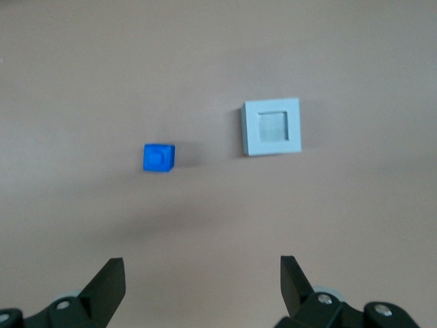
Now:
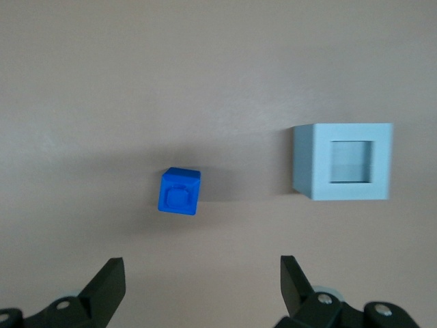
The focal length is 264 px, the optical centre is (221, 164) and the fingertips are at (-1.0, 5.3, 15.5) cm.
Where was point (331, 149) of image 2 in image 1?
[259, 119]
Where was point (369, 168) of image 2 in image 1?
[287, 130]
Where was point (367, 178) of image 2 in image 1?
[287, 138]
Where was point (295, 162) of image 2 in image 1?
[242, 133]
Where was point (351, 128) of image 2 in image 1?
[271, 103]
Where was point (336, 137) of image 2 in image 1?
[260, 110]
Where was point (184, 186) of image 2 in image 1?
[160, 151]
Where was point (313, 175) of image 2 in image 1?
[247, 137]
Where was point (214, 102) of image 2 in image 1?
[181, 94]
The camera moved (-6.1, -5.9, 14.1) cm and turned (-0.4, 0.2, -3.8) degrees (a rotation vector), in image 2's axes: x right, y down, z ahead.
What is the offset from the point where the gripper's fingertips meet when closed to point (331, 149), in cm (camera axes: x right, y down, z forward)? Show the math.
In image 1: (259, 119)
Lens distortion: small
With the camera's turn undone = (259, 119) rotated by (0.4, -0.2, 3.8) degrees = (261, 120)
Shift in x = 261 - 331 = -70 px
Pixels from centre = 261 - 221 = 40 px
Depth = (focal length * move right - pixels from centre * move ahead) / shift = (264 * (-6.1) - 40 * 14.1) / (-70) = (-1610.4 - 564) / (-70) = -2174.4 / (-70) = 31.1 cm
Right of the camera = (x - centre x) * depth / focal length = (331 - 221) * 31.1 / 264 = 13.0 cm
Down from the camera = (y - centre y) * depth / focal length = (149 - 164) * 31.1 / 264 = -1.8 cm
Offset = (right, down, depth) - fingertips = (13.0, -1.8, 31.1) - (-1.0, 5.3, 15.5) = (14.0, -7.1, 15.6) cm
Between the fingers? no
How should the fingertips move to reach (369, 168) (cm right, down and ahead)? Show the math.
In image 1: (287, 130)
Lens distortion: small
With the camera's turn undone = (287, 130) rotated by (0.4, -0.2, 3.8) degrees = (288, 133)
Shift in x = 288 - 369 = -81 px
Pixels from centre = 288 - 221 = 67 px
Depth = (focal length * move right - pixels from centre * move ahead) / shift = (264 * (-6.1) - 67 * 14.1) / (-81) = (-1610.4 - 944.7) / (-81) = -2555.1 / (-81) = 31.5 cm
Right of the camera = (x - centre x) * depth / focal length = (369 - 221) * 31.5 / 264 = 17.7 cm
Down from the camera = (y - centre y) * depth / focal length = (168 - 164) * 31.5 / 264 = 0.5 cm
Offset = (right, down, depth) - fingertips = (17.7, 0.5, 31.5) - (-1.0, 5.3, 15.5) = (18.7, -4.8, 16.0) cm
Between the fingers? no
